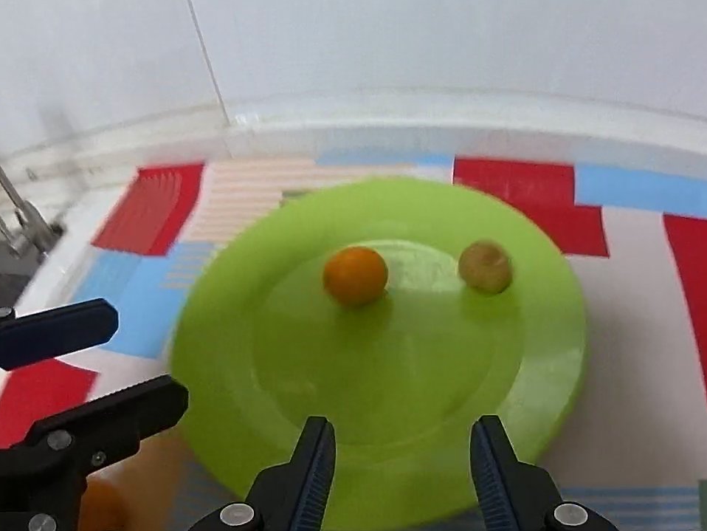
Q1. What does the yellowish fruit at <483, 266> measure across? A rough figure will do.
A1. My estimate is 28 mm.

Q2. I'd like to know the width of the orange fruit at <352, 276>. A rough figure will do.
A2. 35 mm wide.

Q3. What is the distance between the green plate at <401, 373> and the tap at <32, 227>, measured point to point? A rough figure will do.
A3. roughly 397 mm

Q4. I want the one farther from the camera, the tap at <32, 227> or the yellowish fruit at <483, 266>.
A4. The tap lies farther out.

